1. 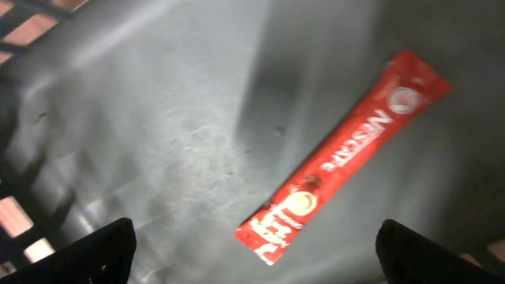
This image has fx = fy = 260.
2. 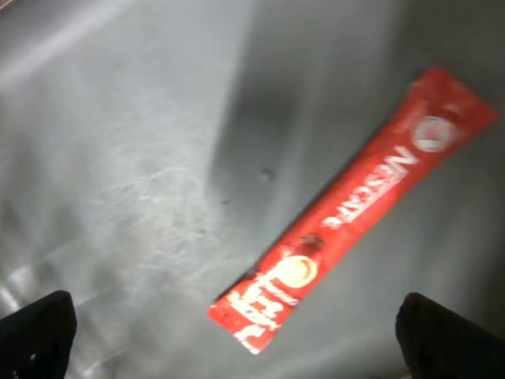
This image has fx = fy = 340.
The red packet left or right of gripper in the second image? Right
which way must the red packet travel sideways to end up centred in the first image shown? Left
